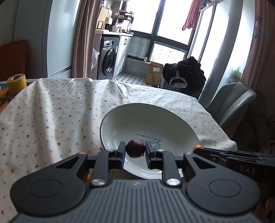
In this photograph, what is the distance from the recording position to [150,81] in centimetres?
244.1

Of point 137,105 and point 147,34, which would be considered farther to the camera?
point 147,34

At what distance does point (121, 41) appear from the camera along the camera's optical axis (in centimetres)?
193.4

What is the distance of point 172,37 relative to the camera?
2256 millimetres

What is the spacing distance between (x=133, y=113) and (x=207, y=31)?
1973 millimetres

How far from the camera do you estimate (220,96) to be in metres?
1.05

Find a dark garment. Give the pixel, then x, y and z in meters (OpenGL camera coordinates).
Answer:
[185, 75], at (0.468, 0.367, -1.113)

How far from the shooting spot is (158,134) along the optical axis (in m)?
0.29

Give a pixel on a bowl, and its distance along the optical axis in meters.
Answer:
(180, 123), 0.299 meters

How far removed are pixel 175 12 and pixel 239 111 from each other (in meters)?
2.38

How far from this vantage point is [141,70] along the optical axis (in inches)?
104.75

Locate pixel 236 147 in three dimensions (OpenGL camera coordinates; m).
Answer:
(0.321, -0.106, -0.304)

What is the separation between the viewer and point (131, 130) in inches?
10.88

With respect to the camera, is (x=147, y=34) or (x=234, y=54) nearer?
(x=234, y=54)

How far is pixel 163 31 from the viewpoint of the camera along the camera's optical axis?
2.22 metres

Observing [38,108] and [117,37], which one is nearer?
[38,108]

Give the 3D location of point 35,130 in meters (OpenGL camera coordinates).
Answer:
(-0.216, -0.034, -0.213)

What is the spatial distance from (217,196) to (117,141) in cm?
21.2

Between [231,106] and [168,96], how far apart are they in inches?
31.26
